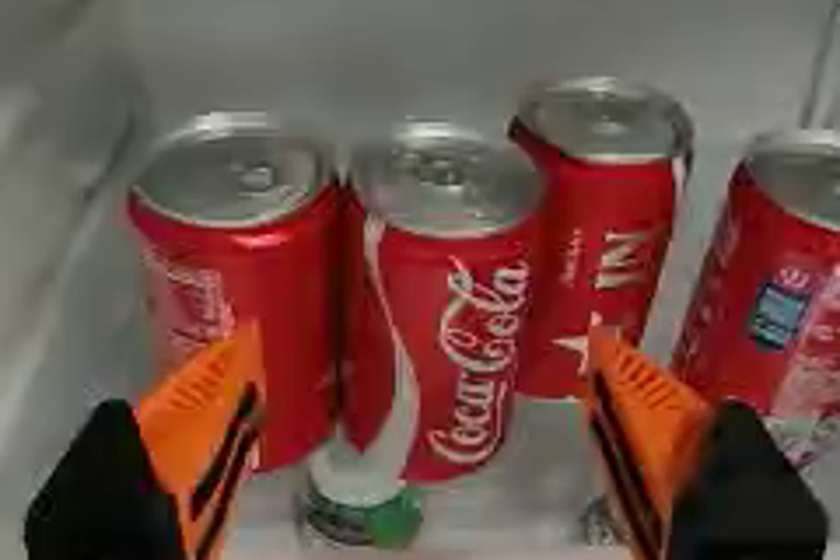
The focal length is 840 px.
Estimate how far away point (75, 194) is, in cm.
34.4
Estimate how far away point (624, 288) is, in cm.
27.1
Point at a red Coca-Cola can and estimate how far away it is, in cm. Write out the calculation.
Position in the image: (232, 201)
Edges: (145, 290), (334, 290)
Apparent span = 334 - 145 = 189 px
Physical span ≈ 5.3 cm
Depth = focal length * physical span / apparent span = 840 * 5.3 / 189 = 23.6 cm
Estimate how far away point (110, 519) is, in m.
0.12
